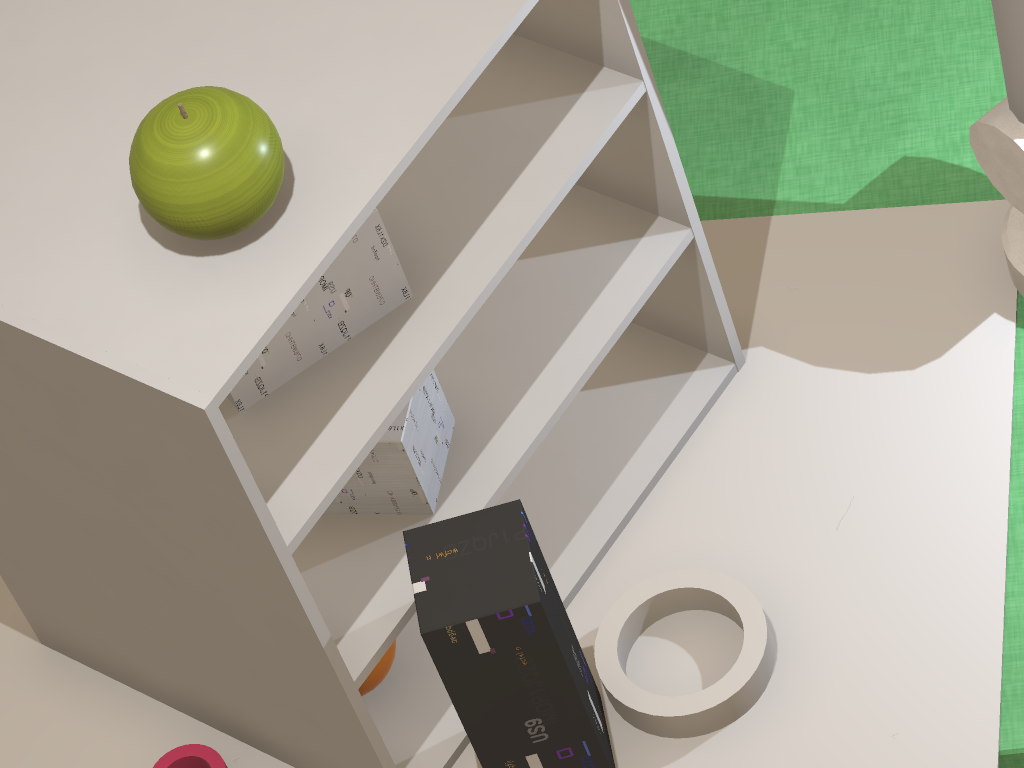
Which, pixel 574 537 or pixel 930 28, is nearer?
pixel 574 537

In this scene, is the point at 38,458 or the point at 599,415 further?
the point at 599,415

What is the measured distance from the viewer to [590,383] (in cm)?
255.9

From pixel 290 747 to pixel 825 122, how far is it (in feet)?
1.832

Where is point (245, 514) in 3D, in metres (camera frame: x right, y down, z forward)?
(-0.141, 0.069, 2.168)

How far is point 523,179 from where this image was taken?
7.582 ft

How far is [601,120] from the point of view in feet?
7.624

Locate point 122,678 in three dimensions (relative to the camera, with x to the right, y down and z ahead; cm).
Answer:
(-23.8, 18.0, 250.8)

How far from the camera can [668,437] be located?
2.519m

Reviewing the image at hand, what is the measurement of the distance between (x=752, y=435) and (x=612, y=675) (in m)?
0.199

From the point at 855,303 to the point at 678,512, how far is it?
0.182 meters

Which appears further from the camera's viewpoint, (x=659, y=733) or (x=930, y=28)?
(x=930, y=28)

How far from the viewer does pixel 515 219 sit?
90.34 inches

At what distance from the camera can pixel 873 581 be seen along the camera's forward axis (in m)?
2.429

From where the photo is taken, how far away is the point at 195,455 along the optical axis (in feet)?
7.034

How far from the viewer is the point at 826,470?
2.486 meters

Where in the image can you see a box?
(505, 642)

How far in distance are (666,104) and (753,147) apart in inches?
2.93
